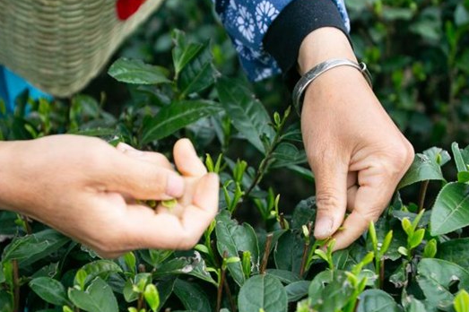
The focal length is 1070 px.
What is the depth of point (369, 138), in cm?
85.5
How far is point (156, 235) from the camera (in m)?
0.715
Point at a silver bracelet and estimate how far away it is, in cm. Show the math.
Pixel: (320, 72)
Edge pixels: (292, 91), (363, 62)
Size in pixels = sqrt((363 - 292)**2 + (91 - 62)**2) = 77 px
Actual size ~ 6.6 cm
Distance from the camera = focal length * actual size / size in pixels = 1070 * 6.6 / 77 = 91.7 cm
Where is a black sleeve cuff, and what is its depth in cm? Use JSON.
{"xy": [299, 30], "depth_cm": 96.2}
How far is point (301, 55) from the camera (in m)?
0.955
